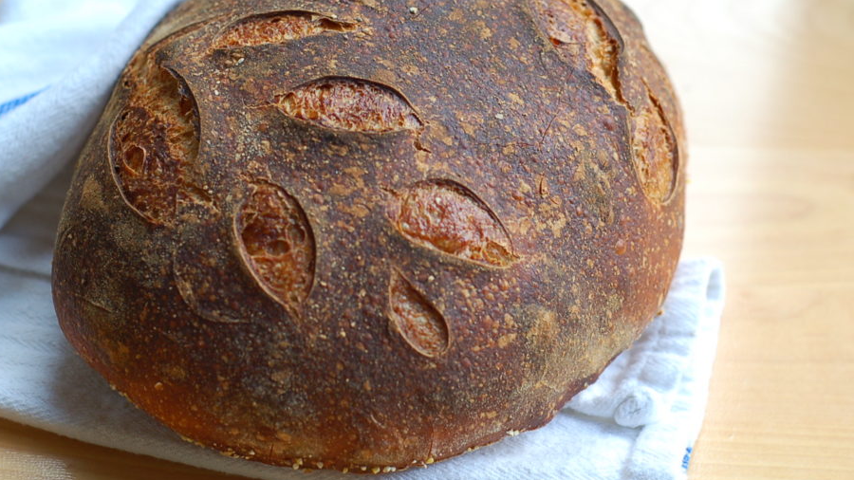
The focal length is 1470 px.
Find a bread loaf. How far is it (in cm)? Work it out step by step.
Position in the image: (374, 200)
Edges: (58, 317), (670, 88)
Size in pixels = √((670 - 58)² + (317 - 88)²) = 653 px
Physical size ≈ 24.0 cm
Distance = focal length · physical size / size in pixels = 1470 · 24.0 / 653 = 54.0 cm
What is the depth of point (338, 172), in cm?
52.9
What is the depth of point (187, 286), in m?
0.52
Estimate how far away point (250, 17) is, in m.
0.57
